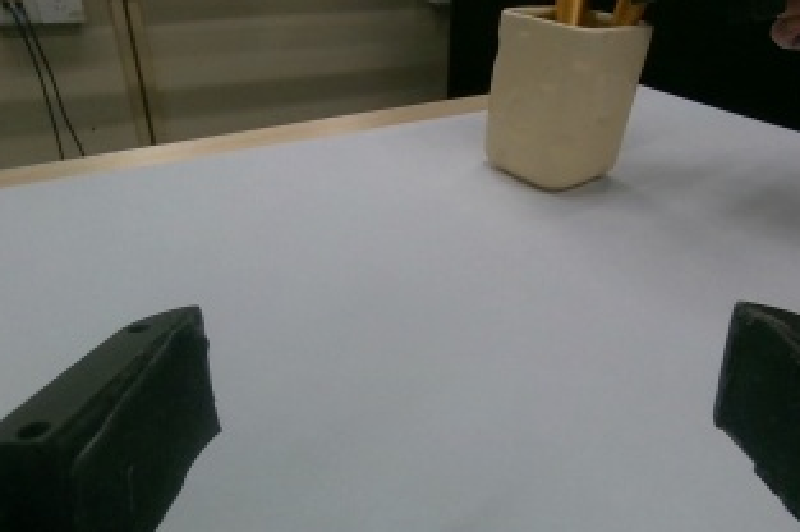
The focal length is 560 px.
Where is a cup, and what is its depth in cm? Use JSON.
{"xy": [563, 93], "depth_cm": 35.0}
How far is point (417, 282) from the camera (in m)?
0.290
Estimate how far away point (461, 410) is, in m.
0.217
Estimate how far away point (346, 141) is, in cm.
45.2
